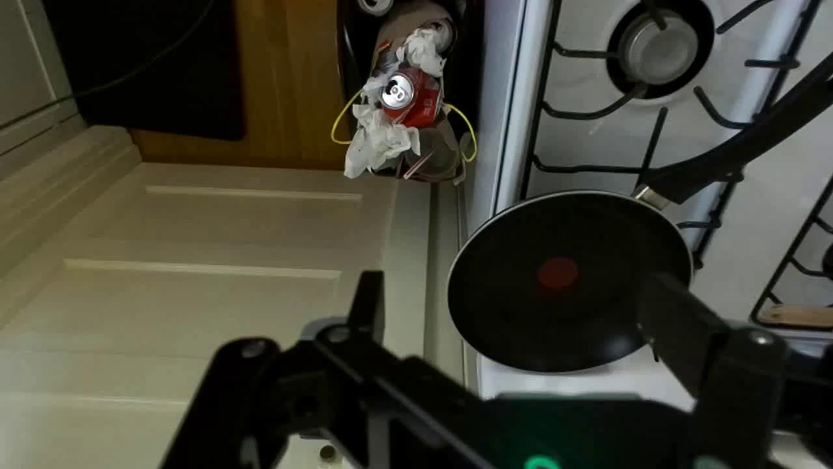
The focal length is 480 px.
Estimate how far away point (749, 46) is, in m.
0.466
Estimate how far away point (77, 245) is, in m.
1.197
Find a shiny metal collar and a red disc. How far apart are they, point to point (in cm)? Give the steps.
Shiny metal collar: at (650, 197), depth ≈ 45.8 cm
Red disc: at (558, 274), depth ≈ 57.0 cm
Difference across the image ≈ 10.1 cm
Depth difference = 57.0 - 45.8 = 11.2 cm
Straight-line distance = sqrt(difference across the image^2 + depth difference^2) = sqrt(10.1^2 + 11.2^2) = 15.1 cm
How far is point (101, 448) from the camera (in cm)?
76.1
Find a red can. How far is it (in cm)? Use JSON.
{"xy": [423, 97], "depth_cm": 73.5}
